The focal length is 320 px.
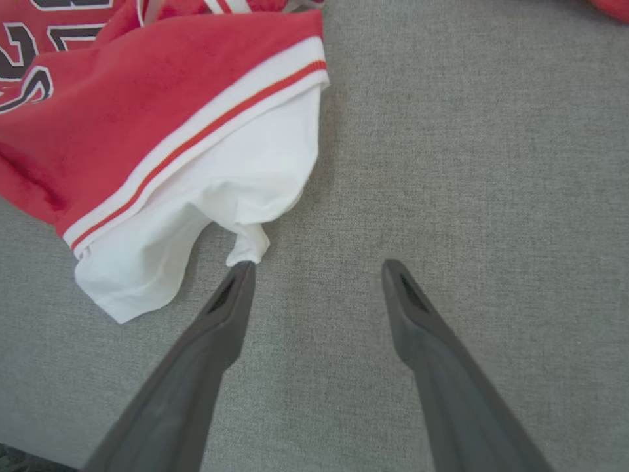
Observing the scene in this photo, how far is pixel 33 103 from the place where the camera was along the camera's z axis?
167 mm

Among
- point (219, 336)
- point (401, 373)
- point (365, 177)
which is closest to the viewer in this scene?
point (219, 336)

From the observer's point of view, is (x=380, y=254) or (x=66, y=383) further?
(x=66, y=383)

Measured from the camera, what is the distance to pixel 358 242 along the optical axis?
14.7cm

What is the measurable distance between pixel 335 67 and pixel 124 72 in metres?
0.101

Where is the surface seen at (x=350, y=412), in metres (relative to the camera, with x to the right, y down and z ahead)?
(0.015, 0.072, 0.131)

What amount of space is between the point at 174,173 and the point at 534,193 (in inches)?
6.38

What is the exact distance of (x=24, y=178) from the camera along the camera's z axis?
0.588ft

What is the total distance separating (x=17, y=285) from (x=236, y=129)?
165mm

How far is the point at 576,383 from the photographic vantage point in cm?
11.6

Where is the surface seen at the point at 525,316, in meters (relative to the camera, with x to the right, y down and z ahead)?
(0.086, 0.033, 0.126)

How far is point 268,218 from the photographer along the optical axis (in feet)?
0.439

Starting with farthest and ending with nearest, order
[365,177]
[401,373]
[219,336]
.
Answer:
[365,177] → [401,373] → [219,336]

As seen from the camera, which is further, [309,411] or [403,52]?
[403,52]

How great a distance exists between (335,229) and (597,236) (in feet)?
0.361

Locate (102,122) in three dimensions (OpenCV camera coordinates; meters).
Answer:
(-0.102, -0.055, 0.156)

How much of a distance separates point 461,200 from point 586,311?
0.065m

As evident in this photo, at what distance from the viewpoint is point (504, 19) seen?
0.522 feet

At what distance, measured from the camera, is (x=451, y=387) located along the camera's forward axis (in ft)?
0.213

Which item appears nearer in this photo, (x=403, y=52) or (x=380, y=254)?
(x=380, y=254)

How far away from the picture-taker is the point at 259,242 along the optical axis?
0.145 meters

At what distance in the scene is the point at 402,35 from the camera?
0.168 m

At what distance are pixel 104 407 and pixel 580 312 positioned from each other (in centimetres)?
22.0
